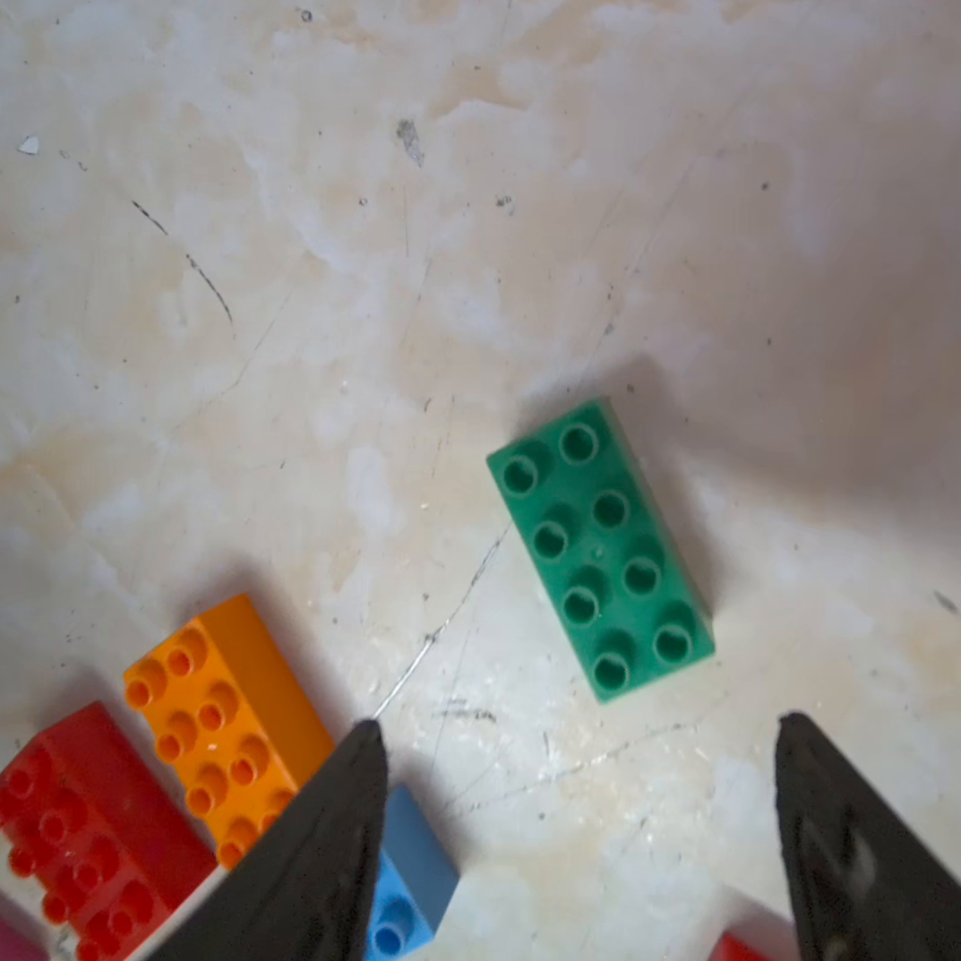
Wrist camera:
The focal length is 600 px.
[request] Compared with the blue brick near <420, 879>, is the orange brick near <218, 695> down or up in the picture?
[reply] up
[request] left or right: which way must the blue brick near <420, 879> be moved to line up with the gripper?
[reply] right
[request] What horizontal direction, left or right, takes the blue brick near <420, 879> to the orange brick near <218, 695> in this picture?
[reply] left
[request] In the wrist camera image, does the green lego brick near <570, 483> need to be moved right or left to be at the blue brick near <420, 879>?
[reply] left
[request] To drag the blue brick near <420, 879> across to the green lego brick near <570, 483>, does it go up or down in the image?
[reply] up
